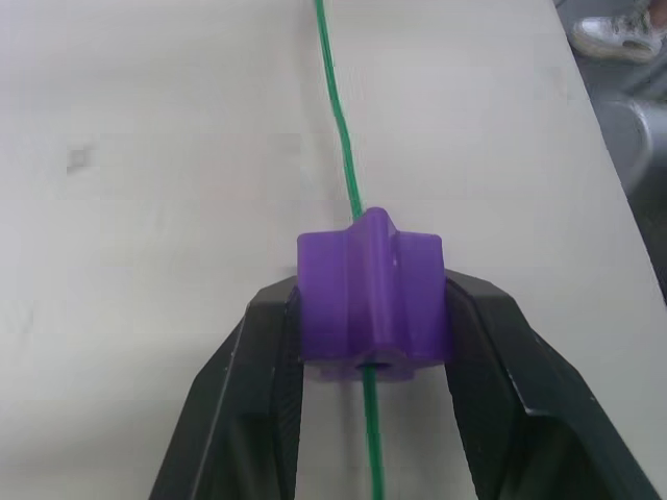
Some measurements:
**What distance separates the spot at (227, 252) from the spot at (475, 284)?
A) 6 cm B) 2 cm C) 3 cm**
A) 6 cm

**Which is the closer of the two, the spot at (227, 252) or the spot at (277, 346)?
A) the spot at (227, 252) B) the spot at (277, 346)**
B) the spot at (277, 346)

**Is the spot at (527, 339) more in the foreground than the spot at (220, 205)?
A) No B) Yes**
B) Yes

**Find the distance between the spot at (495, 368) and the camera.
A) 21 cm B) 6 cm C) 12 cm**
B) 6 cm

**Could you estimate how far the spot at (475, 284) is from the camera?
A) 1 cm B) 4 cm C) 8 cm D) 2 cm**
C) 8 cm

